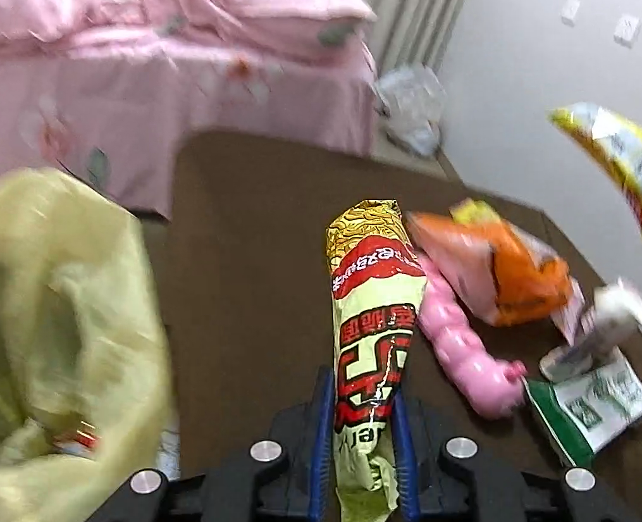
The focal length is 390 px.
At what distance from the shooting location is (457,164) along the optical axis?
1.711 meters

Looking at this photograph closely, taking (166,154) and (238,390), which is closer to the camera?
(238,390)

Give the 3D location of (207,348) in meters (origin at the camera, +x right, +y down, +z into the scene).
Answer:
(-0.062, 0.047, 0.201)

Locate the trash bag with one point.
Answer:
(14,292)

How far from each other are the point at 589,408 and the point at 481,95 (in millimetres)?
1688

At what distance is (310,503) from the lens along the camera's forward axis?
0.204 feet

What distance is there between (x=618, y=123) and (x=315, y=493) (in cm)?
22.1

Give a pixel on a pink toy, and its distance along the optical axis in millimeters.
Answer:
[457,336], 232 millimeters

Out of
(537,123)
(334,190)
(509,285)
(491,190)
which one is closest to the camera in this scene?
(509,285)

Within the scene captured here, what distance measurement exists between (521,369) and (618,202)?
91.5 centimetres

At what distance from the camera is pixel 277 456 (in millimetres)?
71

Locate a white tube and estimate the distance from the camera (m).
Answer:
(609, 317), 0.233 m

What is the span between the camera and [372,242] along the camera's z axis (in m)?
0.138

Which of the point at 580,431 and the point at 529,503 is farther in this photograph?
the point at 580,431

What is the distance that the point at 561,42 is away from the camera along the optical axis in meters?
1.009

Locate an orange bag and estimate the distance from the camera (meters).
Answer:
[514,273], 0.247 meters

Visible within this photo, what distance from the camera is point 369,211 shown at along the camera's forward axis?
0.155 metres

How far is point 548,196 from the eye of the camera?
43.02 inches

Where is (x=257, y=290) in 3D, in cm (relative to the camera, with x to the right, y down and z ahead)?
(-4.1, 1.8, 24.5)

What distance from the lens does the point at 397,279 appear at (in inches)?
4.87

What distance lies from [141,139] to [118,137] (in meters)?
0.037
